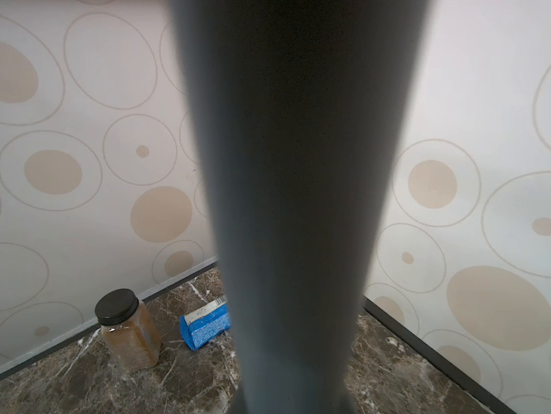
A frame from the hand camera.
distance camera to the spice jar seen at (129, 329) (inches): 12.1
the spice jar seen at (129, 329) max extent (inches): 4.2
